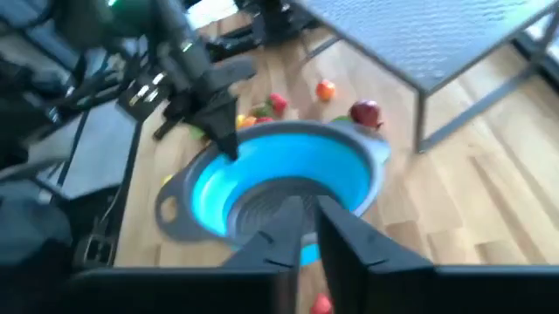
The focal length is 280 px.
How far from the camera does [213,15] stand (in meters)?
0.789

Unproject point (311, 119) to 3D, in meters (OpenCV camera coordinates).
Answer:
(0.046, -0.064, 0.496)

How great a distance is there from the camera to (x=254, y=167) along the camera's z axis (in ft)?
1.141

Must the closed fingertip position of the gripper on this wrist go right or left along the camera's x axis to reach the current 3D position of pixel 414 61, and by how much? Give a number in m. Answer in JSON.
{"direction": "right", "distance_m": 0.135}

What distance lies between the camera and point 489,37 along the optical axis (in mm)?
302

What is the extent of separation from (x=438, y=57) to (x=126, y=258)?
539 mm

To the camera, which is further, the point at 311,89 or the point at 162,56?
the point at 311,89

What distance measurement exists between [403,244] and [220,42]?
1.812ft

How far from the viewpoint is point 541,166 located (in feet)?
1.133

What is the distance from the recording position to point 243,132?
351 mm

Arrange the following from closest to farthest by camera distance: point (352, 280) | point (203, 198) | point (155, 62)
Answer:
point (352, 280) → point (155, 62) → point (203, 198)

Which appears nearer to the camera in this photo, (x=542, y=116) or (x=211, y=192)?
(x=211, y=192)

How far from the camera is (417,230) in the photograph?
35.3 cm

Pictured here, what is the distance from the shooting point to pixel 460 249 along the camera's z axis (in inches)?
12.91

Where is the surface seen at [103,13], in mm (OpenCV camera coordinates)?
(-153, -120, 235)

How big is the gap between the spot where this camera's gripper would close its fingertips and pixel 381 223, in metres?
0.294

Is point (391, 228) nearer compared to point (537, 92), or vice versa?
point (391, 228)

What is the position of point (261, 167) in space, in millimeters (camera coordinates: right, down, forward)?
(-29, 13, 348)

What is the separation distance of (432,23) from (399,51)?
0.190ft

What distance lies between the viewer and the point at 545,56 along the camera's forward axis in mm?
390

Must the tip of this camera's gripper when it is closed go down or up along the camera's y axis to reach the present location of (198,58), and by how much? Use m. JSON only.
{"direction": "up", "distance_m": 0.120}

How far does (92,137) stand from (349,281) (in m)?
2.514

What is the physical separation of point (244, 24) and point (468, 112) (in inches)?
21.61

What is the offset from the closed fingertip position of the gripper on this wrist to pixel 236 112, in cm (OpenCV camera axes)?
(-6.7, -7.0, 21.8)

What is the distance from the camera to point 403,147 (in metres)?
0.414

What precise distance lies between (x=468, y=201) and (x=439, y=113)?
0.464ft

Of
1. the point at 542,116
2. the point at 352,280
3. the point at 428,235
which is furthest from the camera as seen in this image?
the point at 542,116
